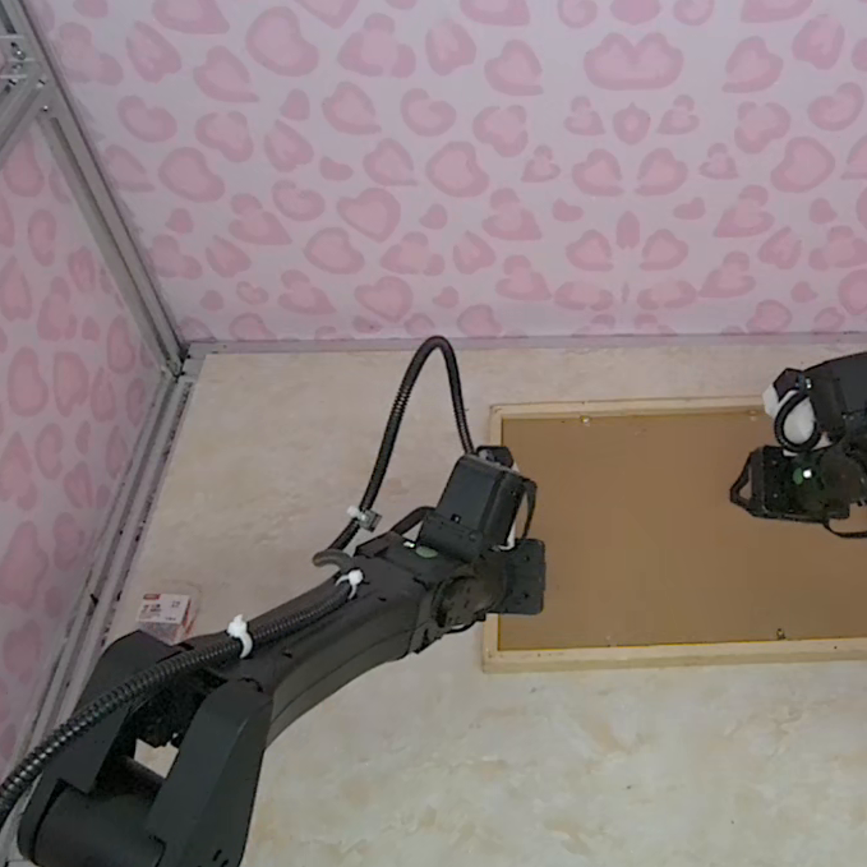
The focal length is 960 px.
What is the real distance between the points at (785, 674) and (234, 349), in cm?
79.8
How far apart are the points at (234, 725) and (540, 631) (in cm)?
51.7
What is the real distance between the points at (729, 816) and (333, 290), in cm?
76.2
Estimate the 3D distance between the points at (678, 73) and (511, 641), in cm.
60.6
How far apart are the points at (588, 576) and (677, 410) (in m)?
0.27
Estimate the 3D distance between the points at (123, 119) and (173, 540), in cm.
45.5
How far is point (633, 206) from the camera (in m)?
1.11
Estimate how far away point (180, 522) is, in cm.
106.3
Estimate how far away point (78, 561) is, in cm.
106.8
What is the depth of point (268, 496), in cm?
108.6
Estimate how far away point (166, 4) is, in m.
0.93
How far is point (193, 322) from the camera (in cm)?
124.6
